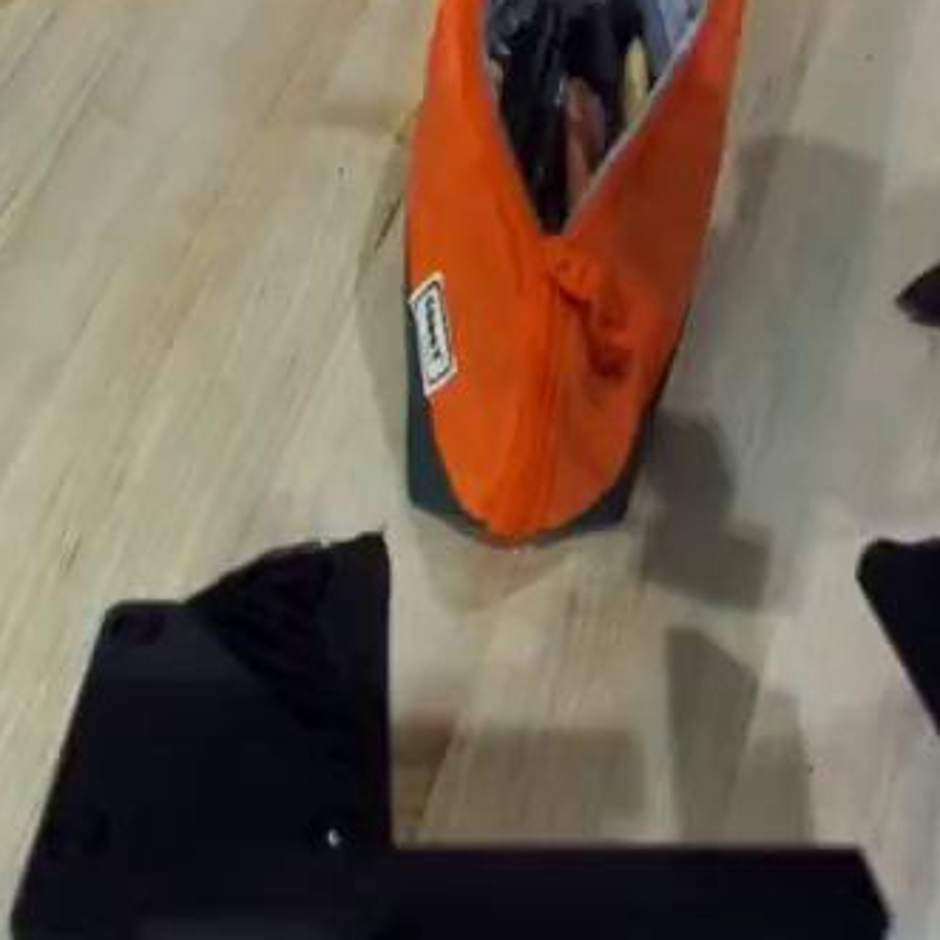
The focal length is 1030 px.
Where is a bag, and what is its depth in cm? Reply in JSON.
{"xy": [549, 308], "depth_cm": 28.8}
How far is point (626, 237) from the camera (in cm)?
30.7
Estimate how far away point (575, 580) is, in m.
0.359
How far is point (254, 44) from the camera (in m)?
0.433
